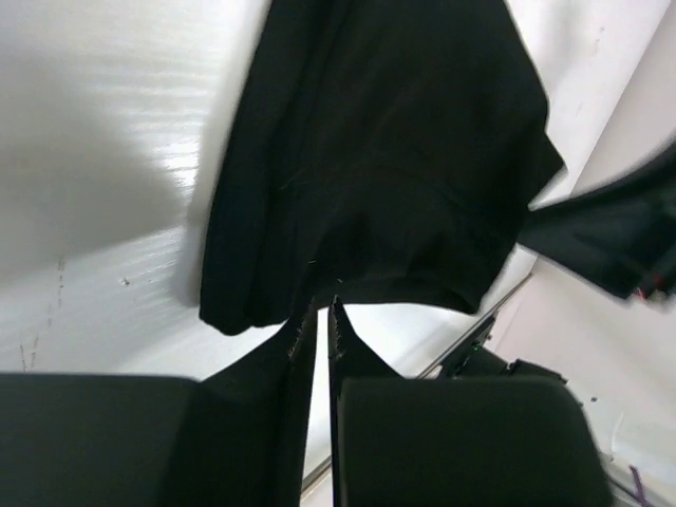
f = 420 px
(1) Would you say the spot at pixel <171, 119> is behind the spot at pixel <288, 235>, depth-wise, from the camera's view? Yes or no?
Solution: no
(2) For the spot at pixel <499, 156> and the spot at pixel <239, 341>, which is farther from the camera?
Solution: the spot at pixel <499, 156>
(3) the depth at the spot at pixel <544, 83> in m?
Solution: 0.358 m
(4) Need to know if the spot at pixel <123, 281> is further from the camera than the spot at pixel <579, 320>. Yes or no?
Solution: no
(5) How far is it from the spot at pixel <579, 320> over to the spot at pixel <171, 119> in m?
Solution: 0.873 m
(6) Based on this photo, what's the distance between the spot at pixel <123, 281> and the spot at pixel <499, 156> in m?
Solution: 0.261 m
